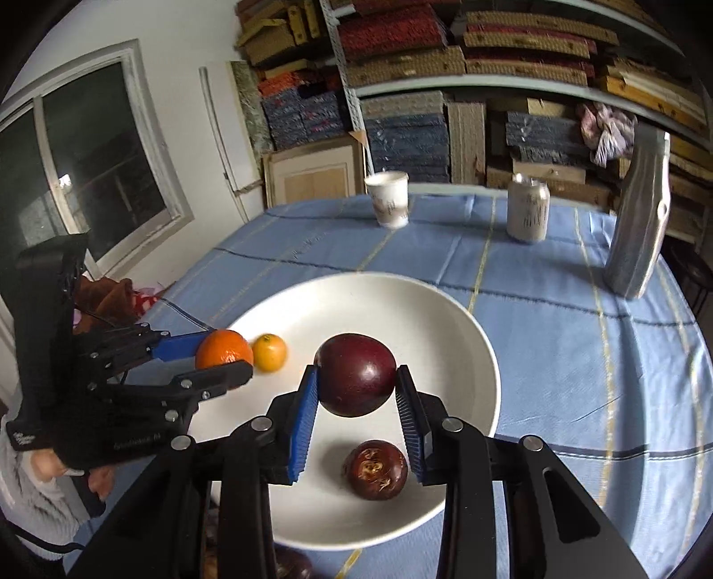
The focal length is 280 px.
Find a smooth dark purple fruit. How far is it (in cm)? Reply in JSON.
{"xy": [355, 374], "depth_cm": 11.6}
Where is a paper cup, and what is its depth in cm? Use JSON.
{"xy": [389, 198], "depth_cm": 41.7}
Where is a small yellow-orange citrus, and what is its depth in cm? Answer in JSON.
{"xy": [268, 352], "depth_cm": 23.0}
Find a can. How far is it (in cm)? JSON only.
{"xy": [528, 207], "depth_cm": 30.6}
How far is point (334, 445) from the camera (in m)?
0.185
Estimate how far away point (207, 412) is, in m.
0.201
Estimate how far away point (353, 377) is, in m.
0.115
